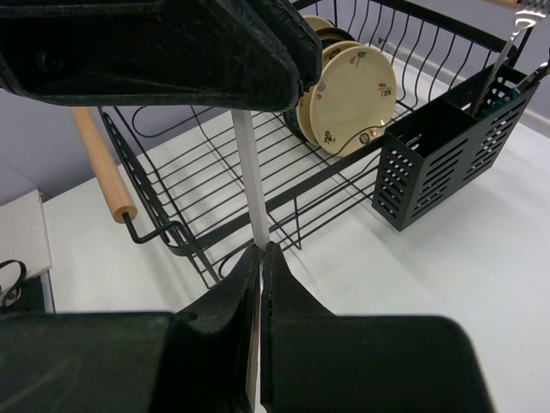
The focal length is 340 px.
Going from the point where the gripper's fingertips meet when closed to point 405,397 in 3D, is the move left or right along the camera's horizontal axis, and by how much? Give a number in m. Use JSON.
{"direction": "right", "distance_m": 0.016}

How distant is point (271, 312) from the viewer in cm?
7.7

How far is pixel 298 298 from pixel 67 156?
0.61m

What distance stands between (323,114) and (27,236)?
47.9 cm

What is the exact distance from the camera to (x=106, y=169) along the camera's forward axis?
277 millimetres

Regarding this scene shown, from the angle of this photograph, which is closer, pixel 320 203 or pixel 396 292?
pixel 396 292

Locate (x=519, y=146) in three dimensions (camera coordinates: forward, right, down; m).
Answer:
(0.476, 0.344, -0.088)

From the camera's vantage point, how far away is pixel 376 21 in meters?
0.70

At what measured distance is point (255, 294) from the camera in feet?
0.31

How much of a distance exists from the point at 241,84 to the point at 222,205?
0.41 meters

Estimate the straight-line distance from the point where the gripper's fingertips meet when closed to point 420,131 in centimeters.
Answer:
25.7

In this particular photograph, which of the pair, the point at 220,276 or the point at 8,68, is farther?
the point at 220,276

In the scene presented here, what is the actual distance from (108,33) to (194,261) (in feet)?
1.14

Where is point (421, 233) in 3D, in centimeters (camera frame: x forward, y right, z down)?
(41.8, 17.9, 3.0)

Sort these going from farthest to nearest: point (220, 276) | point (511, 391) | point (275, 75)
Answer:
point (220, 276)
point (511, 391)
point (275, 75)

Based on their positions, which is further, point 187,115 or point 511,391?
point 187,115

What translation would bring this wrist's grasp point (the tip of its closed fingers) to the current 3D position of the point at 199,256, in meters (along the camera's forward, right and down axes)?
(0.140, -0.060, 0.022)

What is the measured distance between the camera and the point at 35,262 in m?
0.48

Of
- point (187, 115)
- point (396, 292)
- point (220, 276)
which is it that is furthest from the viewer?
point (187, 115)

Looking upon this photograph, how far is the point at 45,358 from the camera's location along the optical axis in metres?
0.03

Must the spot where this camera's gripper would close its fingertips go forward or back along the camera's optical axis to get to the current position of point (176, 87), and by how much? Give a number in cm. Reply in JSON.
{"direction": "back", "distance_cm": 5.5}

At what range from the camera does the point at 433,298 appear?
0.37m

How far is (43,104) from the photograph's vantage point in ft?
1.65

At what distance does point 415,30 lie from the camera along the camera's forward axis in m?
0.62

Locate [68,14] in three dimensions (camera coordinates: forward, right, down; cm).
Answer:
(8.3, -5.2, -4.8)

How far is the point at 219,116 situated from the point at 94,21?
54.6 cm

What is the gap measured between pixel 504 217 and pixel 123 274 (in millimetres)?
491
